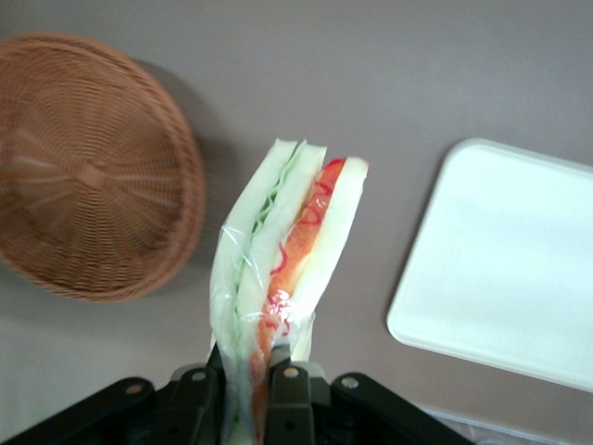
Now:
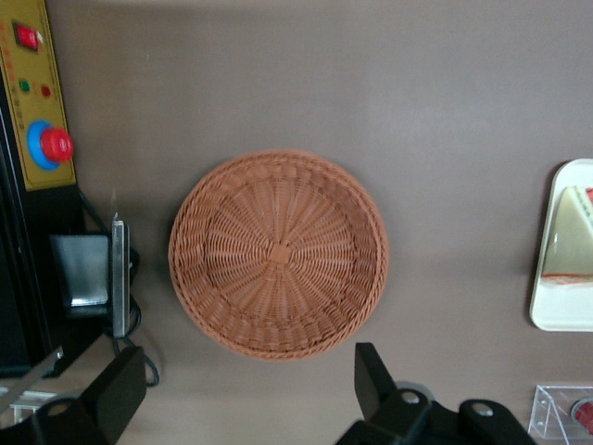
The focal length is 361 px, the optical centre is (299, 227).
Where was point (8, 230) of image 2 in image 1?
out of view
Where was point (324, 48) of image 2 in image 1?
out of view
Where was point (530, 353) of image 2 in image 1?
[377, 361]
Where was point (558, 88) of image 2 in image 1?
[470, 41]
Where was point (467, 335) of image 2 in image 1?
hidden
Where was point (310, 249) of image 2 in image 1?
[127, 179]
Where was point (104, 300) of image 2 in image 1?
out of view
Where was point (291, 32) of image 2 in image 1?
out of view
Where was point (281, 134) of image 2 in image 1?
[107, 25]
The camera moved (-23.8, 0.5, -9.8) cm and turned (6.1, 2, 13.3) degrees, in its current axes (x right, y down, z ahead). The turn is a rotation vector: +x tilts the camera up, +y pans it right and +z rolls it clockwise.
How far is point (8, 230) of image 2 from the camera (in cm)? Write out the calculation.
Match in image 1: out of view, so can't triangulate
Depth ≈ 37.6 cm
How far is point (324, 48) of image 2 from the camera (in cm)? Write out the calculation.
Match in image 1: out of view, so can't triangulate
Depth ≈ 47.6 cm
